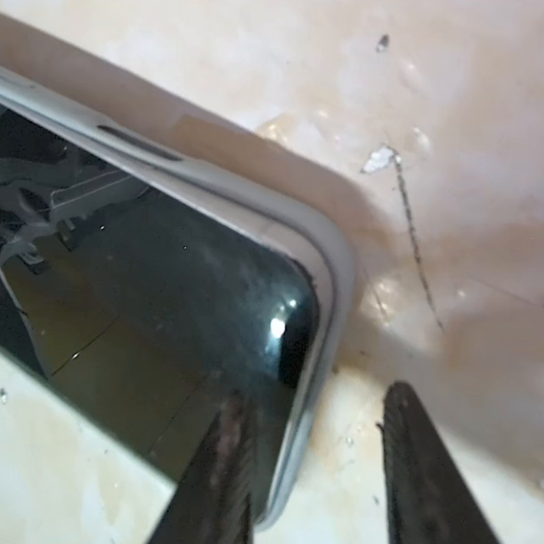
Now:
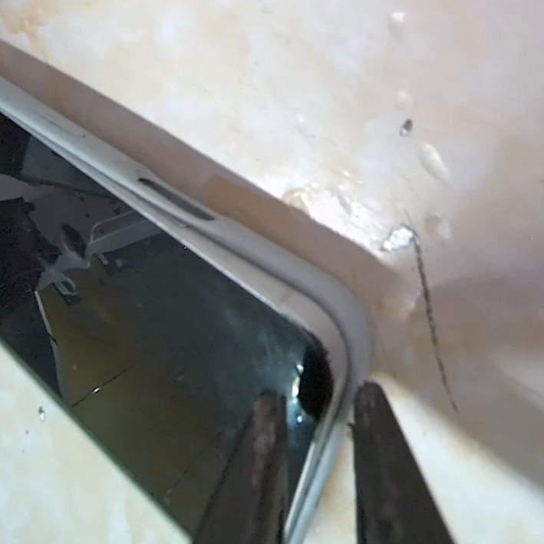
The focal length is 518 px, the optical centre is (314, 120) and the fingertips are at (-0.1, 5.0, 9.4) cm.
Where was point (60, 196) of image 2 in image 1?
[15, 161]
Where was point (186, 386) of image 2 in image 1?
[163, 334]
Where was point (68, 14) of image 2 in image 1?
out of view
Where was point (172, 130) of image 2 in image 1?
[138, 71]
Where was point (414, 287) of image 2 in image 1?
[396, 207]
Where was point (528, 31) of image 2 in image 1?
out of view
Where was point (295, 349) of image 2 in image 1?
[278, 278]
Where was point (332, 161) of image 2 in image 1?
[308, 86]
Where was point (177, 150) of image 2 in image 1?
[143, 92]
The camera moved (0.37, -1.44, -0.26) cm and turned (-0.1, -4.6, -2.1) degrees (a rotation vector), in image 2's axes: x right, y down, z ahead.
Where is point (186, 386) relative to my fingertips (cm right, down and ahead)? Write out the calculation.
Same point in image 1: (163, 334)
Lens distortion: small
With the camera's turn undone = (163, 334) rotated by (0.1, 4.6, 2.1) degrees = (200, 324)
Shift in y = 324 − 386 = -62 px
Pixels from centre = 324 − 120 = 204 px
Depth = (focal length × move down − pixels from centre × move ahead) / shift = (518 × (-1.44) − 204 × (-0.26)) / (-62) = (-745.92 − (-53.04)) / (-62) = -692.88 / (-62) = 11.2 cm
Right of the camera ≈ -2.8 cm
Down from the camera ≈ 5.4 cm
From the fingertips = (right, down, depth) − fingertips = (-2.8, 5.4, 11.2) − (-0.1, 5.0, 9.4) = (-2.7, 0.4, 1.8) cm
Between the fingers? maybe
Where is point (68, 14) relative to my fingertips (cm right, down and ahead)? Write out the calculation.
Same point in image 1: out of view, so can't triangulate
Estimated depth ≈ 14.0 cm
Right of the camera ≈ -6.6 cm
Down from the camera ≈ -2.7 cm
From the fingertips = (right, down, depth) − fingertips = (-6.6, -2.7, 14.0) − (-0.1, 5.0, 9.4) = (-6.5, -7.7, 4.6) cm
Between the fingers? no
